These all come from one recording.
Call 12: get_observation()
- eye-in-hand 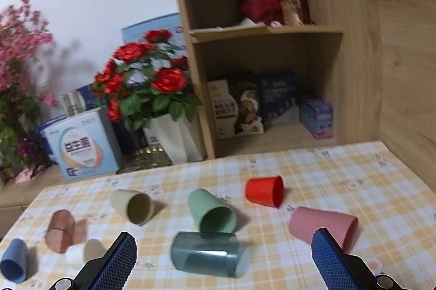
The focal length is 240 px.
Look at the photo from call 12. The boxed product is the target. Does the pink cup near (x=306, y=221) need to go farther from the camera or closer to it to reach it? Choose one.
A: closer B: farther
B
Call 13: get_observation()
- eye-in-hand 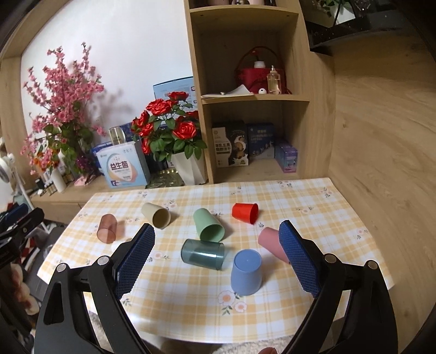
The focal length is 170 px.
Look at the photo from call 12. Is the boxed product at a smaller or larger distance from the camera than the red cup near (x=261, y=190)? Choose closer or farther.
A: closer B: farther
B
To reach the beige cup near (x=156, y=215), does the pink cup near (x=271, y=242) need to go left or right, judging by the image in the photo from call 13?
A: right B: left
B
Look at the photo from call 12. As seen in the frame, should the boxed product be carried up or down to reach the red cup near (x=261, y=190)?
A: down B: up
A
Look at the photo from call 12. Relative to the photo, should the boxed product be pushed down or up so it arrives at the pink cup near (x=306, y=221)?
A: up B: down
B
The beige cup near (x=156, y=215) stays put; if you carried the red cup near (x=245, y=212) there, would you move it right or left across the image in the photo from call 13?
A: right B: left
B
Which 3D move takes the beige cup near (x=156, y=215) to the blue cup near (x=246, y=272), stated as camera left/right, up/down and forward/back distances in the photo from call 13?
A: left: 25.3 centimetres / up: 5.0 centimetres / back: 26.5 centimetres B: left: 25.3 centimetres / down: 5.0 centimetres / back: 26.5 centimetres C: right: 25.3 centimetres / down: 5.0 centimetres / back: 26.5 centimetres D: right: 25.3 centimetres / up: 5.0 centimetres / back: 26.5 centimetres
C
